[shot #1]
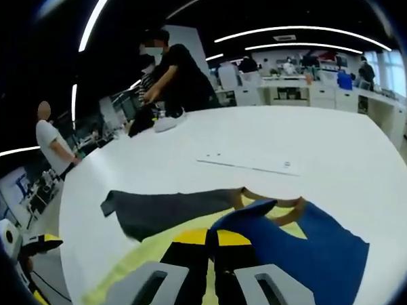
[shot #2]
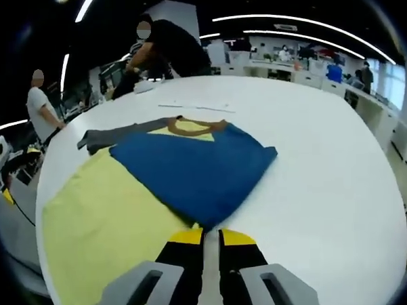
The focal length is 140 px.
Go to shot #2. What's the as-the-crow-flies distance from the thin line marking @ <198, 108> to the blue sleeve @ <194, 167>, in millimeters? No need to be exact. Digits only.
260

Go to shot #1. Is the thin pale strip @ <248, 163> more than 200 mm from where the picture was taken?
yes

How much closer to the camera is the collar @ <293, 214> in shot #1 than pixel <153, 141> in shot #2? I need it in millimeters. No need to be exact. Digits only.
61

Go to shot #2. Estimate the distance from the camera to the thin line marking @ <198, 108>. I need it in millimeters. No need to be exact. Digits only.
394

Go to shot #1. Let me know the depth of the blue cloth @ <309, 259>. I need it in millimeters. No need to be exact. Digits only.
104

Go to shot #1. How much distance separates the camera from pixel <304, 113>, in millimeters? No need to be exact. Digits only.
531

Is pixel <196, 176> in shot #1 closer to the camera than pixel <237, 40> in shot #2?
yes

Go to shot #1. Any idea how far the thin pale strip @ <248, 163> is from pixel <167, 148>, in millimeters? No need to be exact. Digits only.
368

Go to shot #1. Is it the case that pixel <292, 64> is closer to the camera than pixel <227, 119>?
no

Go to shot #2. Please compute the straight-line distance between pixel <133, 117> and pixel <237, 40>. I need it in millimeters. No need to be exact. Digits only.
4865

